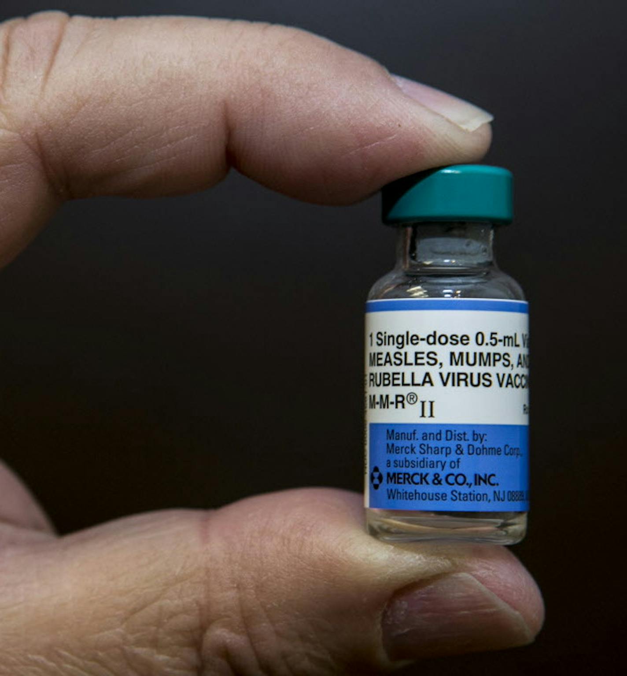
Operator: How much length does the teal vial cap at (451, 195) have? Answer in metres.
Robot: ~0.013 m
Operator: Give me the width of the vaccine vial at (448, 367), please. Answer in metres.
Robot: ~0.016 m
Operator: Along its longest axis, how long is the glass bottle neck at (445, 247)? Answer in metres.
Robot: ~0.010 m
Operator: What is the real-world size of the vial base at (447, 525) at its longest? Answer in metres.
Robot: ~0.016 m
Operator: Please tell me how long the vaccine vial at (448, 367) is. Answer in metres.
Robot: ~0.037 m
